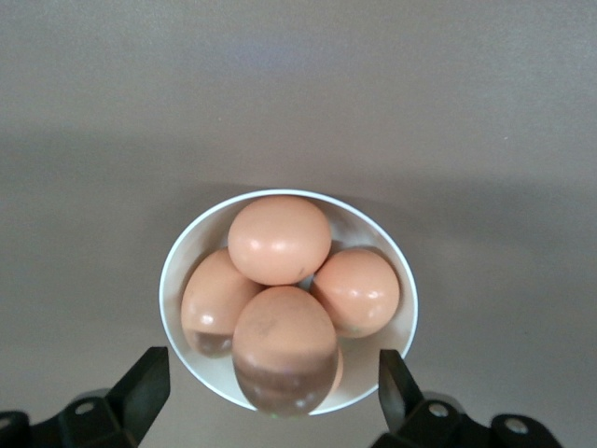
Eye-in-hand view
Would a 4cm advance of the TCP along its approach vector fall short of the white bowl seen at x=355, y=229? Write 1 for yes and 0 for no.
0

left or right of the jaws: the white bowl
right

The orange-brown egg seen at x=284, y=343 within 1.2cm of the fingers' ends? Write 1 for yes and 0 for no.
0

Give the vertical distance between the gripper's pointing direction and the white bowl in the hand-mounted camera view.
up 5.6cm

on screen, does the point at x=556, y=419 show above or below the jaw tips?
below

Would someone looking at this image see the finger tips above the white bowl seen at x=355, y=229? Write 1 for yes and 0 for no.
0

